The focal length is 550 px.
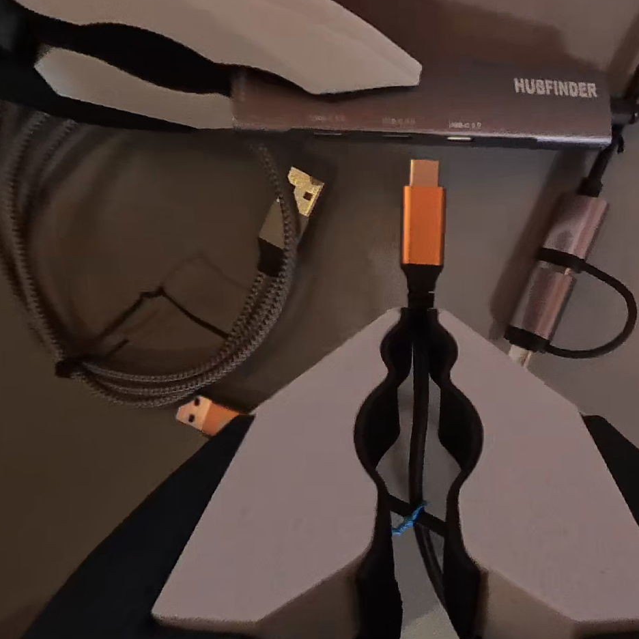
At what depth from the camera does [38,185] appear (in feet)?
0.737

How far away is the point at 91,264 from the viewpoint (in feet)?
0.718

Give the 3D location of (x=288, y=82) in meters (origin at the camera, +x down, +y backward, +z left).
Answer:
(-0.060, -0.150, 0.005)

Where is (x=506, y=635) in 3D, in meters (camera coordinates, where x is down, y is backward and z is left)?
(0.041, -0.064, -0.024)

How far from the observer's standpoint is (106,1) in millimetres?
137

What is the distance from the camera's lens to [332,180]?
7.58 inches

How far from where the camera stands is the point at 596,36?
167 millimetres

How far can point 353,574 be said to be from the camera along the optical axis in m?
0.068

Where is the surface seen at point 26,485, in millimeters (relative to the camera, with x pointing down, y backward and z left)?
(64, -227, 105)

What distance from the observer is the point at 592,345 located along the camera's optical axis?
0.166m

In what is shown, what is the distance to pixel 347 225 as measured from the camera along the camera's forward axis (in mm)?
191

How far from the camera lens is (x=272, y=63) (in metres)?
0.140
